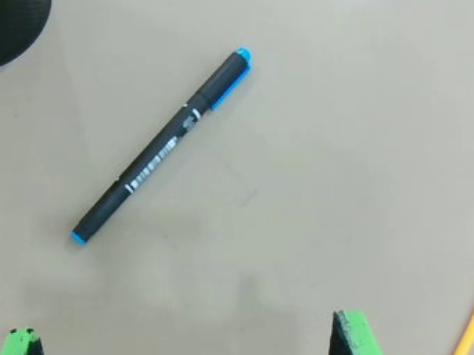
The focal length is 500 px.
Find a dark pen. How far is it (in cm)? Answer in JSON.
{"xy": [229, 74], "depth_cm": 25.2}
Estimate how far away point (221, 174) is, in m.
0.256
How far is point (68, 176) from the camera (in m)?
0.245
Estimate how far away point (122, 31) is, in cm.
25.7
